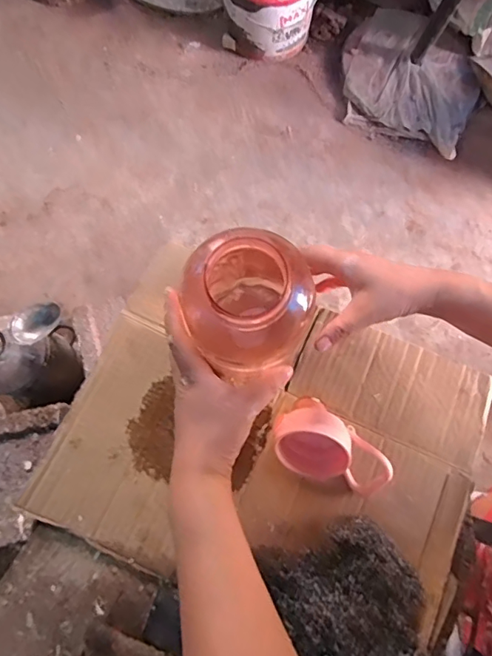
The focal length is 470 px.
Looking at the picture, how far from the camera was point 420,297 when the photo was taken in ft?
1.290

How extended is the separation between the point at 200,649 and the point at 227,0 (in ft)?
4.989

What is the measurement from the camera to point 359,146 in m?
1.373

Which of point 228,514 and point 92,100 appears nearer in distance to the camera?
point 228,514

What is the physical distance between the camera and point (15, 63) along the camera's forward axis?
4.740 ft

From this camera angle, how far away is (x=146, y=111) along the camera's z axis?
1.418 m

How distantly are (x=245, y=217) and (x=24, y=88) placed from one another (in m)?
0.834

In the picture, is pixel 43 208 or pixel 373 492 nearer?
pixel 373 492

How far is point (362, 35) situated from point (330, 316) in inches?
54.96

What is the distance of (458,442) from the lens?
1.575 feet

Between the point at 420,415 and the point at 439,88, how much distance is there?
1.300 m

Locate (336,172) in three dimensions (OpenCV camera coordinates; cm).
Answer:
(27.4, -47.2, 135.9)

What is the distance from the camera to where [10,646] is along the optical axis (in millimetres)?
454

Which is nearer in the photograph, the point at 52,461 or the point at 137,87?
the point at 52,461

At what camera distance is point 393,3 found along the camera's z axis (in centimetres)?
151.2

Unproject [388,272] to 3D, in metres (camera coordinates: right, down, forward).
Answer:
(0.125, -0.050, 0.403)

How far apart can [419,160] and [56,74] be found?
117.8 centimetres

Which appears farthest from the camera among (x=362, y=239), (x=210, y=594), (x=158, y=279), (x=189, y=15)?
(x=189, y=15)

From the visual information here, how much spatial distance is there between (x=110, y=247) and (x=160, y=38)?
770mm

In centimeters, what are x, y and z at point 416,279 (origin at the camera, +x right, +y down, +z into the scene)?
(14.6, -4.3, 39.4)

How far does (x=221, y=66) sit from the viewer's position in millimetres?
1443

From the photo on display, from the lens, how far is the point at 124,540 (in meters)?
0.472

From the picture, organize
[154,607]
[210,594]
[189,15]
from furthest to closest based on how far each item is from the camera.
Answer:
[189,15], [154,607], [210,594]
